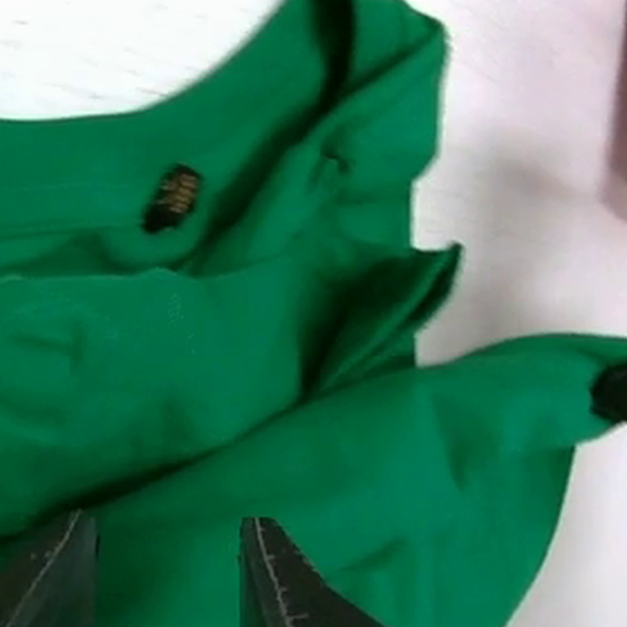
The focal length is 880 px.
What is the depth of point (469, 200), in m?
0.342
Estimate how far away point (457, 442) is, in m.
0.242
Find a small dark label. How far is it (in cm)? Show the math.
Position in the image: (171, 195)
Edge pixels: (157, 232), (191, 169)
Apparent size = √((191 - 157)² + (232 - 169)²) = 72 px
True size ≈ 1.8 cm
Distance from the camera = focal length · true size / apparent size = 880 · 1.8 / 72 = 22.0 cm
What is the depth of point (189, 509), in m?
0.195
